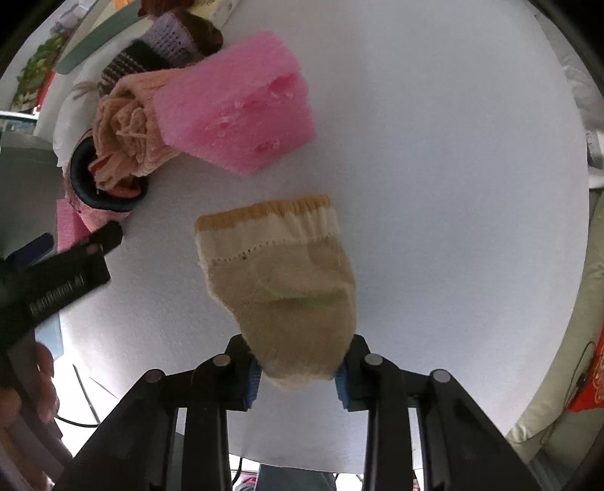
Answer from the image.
The spot at [260, 310] lies at roughly 8 centimeters from the camera.
The spot at [439, 318] lies at roughly 13 centimeters from the camera.
The spot at [479, 243] lies at roughly 12 centimeters from the camera.
The spot at [344, 65] lies at roughly 11 centimeters from the camera.
The spot at [412, 90] lies at roughly 11 centimeters from the camera.
